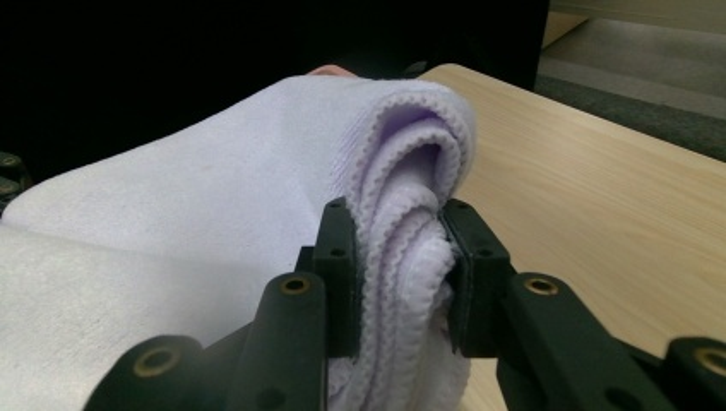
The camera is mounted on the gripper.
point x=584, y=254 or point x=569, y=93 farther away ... point x=569, y=93
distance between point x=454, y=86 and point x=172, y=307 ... 0.467 m
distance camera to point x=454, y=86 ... 0.498 m
